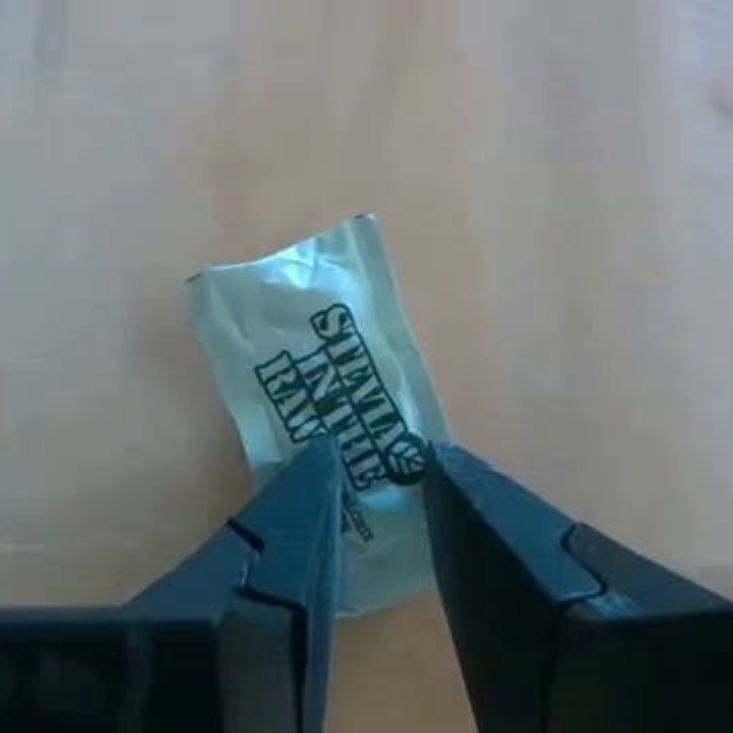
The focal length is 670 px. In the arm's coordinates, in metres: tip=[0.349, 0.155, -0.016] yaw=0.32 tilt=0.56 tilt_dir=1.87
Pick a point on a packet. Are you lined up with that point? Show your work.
Packet: pixel (318, 363)
Going straight down, the gripper lands at: (400, 476)
Error right in the picture ≈ -0.014 m
Error up in the picture ≈ 0.016 m
Picture right, in the arm's axes = (cos(yaw), sin(yaw)) = (cos(0.32), sin(0.32)) = (0.949, 0.315)
Picture up, in the arm's axes = (-sin(yaw), cos(yaw)) = (-0.315, 0.949)
Move = error right × picture right + error up × picture up = -0.014 × (0.949, 0.315) + 0.016 × (-0.315, 0.949) = (-0.018, 0.011) m
Target = tip + move = (0.349, 0.155) + (-0.018, 0.011) = (0.331, 0.166) m
Length of the move = √((-0.018)² + 0.011²) = 0.021 m
Lined up (within 0.02 m)? 0.021 ≥ 0.02, so no
